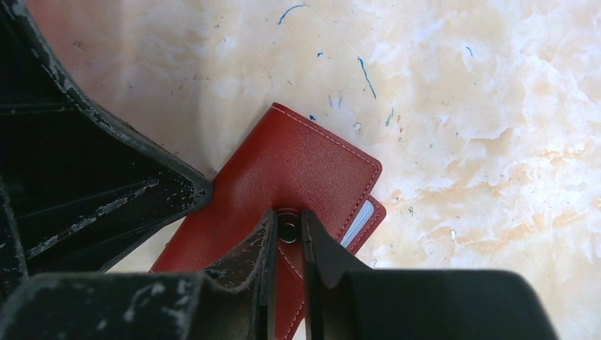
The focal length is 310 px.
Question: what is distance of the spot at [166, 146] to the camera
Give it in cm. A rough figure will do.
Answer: ~16cm

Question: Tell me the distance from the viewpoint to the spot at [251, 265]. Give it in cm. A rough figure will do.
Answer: ~8cm

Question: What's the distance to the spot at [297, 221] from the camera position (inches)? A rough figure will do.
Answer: ~6in

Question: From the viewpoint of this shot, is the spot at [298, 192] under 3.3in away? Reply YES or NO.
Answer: NO

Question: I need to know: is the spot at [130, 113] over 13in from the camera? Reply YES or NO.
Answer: NO

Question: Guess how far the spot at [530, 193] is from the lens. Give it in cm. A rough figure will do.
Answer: ~19cm

